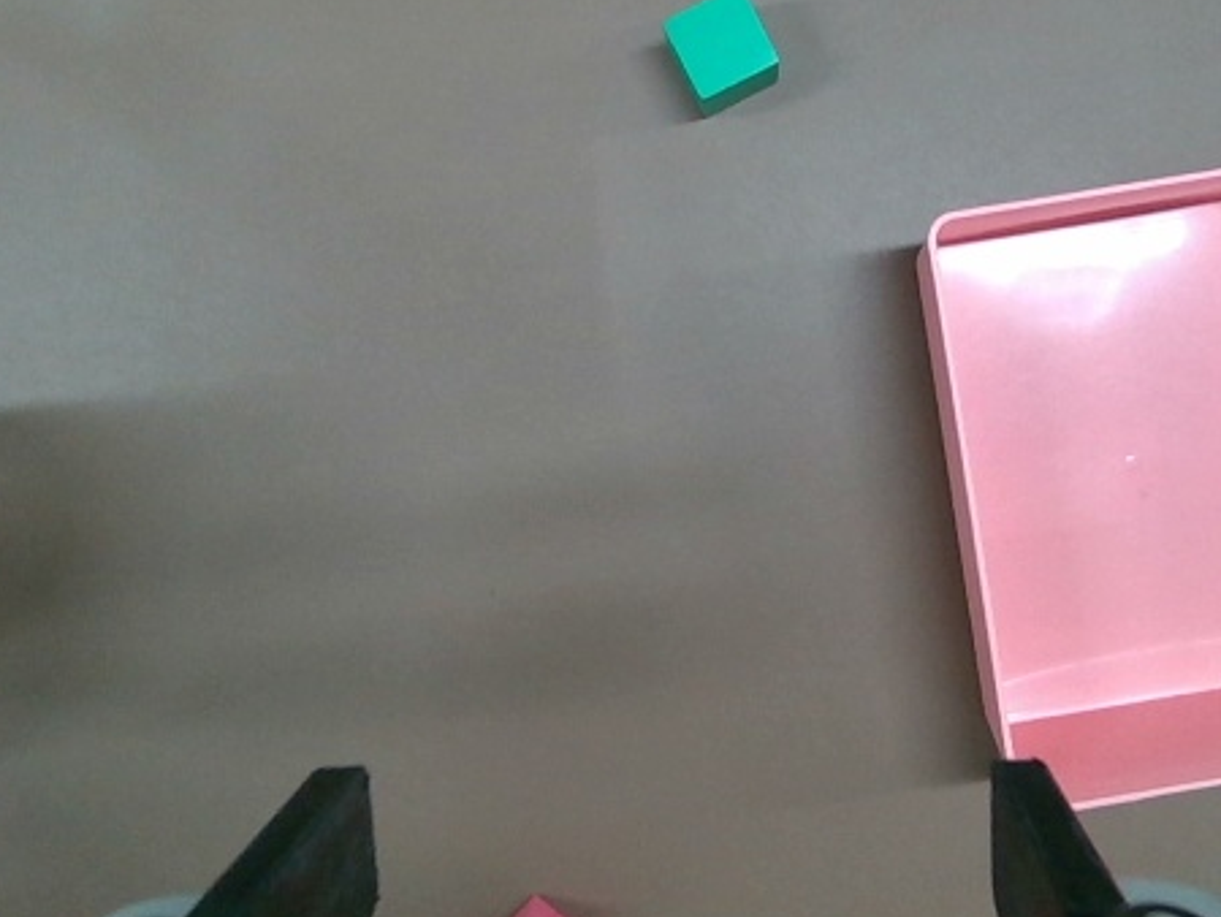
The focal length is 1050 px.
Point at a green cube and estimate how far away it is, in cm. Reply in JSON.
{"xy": [720, 39], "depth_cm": 57.5}
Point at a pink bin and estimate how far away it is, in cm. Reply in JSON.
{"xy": [1176, 356], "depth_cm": 63.1}
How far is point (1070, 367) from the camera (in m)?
0.632
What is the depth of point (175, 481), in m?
0.640
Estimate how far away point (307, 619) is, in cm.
64.6
